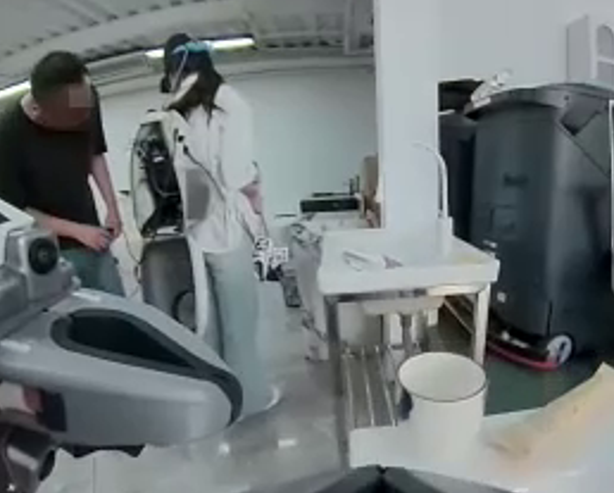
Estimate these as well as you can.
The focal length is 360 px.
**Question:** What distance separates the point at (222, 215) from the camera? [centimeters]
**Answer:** 136.1 centimeters.

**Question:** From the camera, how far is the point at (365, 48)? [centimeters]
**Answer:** 427.5 centimeters.

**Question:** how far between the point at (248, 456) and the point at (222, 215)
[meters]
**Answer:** 0.952 meters.

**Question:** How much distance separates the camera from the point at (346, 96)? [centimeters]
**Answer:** 458.9 centimeters.

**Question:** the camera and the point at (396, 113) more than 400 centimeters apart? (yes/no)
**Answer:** No.

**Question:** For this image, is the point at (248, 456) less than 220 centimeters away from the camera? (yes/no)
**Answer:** Yes.

